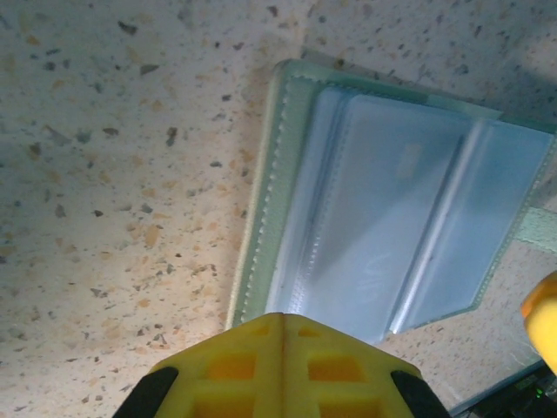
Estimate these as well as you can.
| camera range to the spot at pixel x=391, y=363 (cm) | 6.5 |
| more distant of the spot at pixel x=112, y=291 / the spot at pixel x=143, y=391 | spot at pixel x=112, y=291 |
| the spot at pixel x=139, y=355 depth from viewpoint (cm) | 9.5 |
